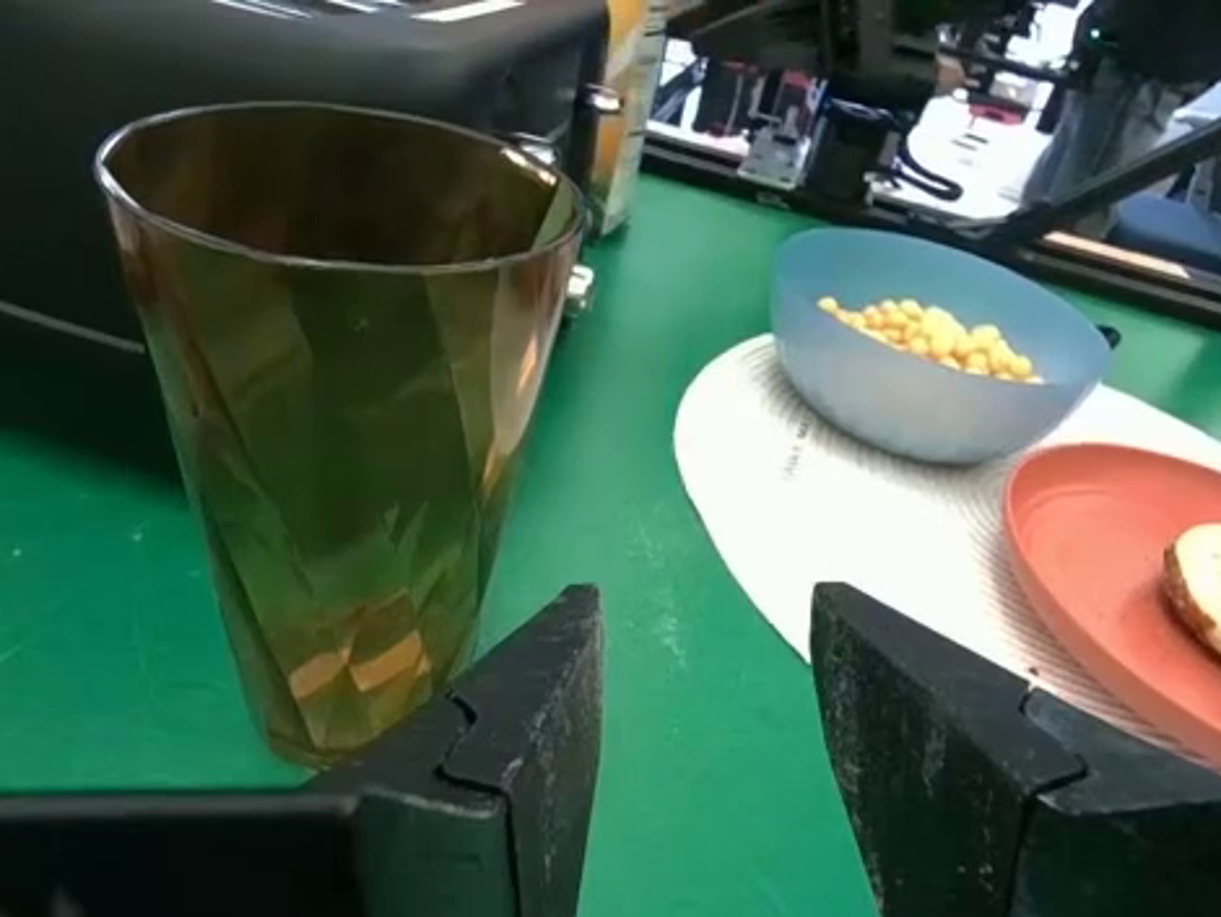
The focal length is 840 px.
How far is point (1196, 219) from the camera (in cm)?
237.4
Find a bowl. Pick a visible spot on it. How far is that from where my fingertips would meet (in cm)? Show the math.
Where the fingertips would meet: pixel (709, 623), depth: about 11.0 cm
Bowl: pixel (939, 414), depth: about 37.7 cm
Forward = object depth - fingertip depth = 37.7 - 11.0 = 26.7 cm
Right of the fingertips: about 12.8 cm
Down from the fingertips: about -4.7 cm
Straight-line distance = sqrt(forward^2 + right^2 + down^2) = sqrt(26.7^2 + 12.8^2 + (-4.7)^2) = 30.0 cm
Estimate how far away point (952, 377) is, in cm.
36.1
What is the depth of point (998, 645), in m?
0.323
